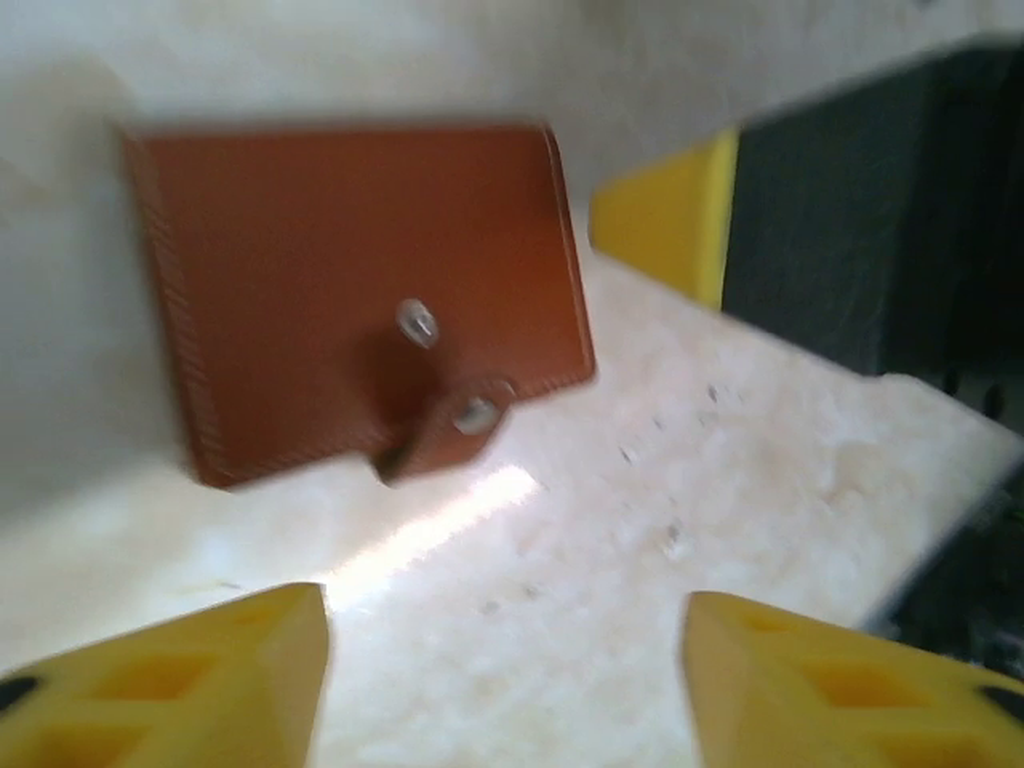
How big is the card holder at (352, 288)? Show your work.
Actual size ≈ 10.3 cm
Edges: (158, 310), (582, 293)
Size in pixels = √((582 - 158)² + (310 - 293)²) = 424 px
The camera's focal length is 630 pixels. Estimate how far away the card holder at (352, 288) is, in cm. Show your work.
Depth = focal length × actual size / size in pixels = 630 × 10.3 / 424 = 15.3 cm
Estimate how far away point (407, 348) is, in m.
0.146
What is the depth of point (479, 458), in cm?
18.2
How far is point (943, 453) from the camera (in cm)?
33.0
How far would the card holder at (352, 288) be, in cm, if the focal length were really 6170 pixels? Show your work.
Depth = focal length × actual size / size in pixels = 6170 × 10.3 / 424 = 149.9 cm
